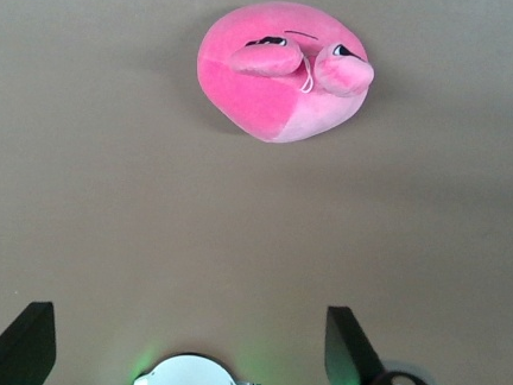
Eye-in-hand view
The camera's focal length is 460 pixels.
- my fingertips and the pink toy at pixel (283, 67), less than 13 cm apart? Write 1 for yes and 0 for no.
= 0
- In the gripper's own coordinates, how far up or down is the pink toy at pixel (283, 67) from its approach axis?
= 12.1 cm up
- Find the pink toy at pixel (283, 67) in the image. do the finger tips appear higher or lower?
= lower
